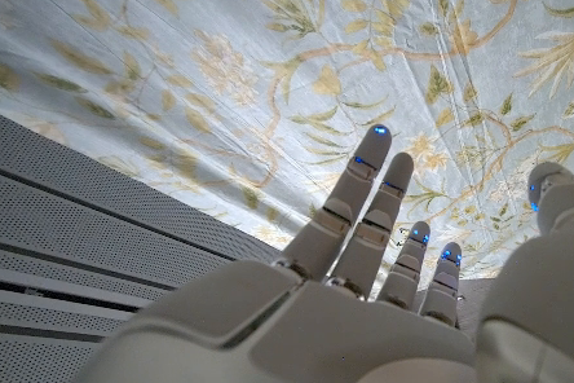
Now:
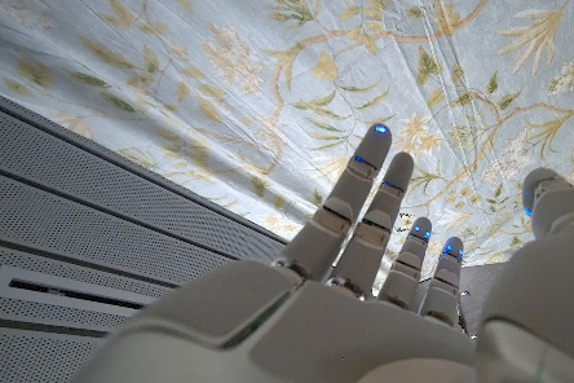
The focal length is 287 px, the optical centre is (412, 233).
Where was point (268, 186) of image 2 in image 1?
[261, 198]
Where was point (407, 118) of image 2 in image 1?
[413, 136]
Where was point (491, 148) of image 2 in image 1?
[500, 168]
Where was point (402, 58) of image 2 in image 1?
[412, 76]
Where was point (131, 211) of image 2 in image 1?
[117, 206]
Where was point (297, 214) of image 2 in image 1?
[292, 226]
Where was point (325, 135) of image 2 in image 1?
[324, 150]
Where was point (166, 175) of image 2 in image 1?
[150, 184]
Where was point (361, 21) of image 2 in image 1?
[369, 35]
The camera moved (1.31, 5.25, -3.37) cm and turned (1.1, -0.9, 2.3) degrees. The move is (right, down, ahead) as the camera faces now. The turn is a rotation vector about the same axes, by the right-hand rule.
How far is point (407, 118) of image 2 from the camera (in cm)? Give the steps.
Same point in image 1: (413, 136)
Lens distortion: small, but non-square pixels can throw off triangulation
Estimated depth: about 54.4 cm
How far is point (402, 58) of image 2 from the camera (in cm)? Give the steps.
Same point in image 1: (412, 76)
Lens distortion: small, but non-square pixels can throw off triangulation
Estimated depth: about 45.7 cm
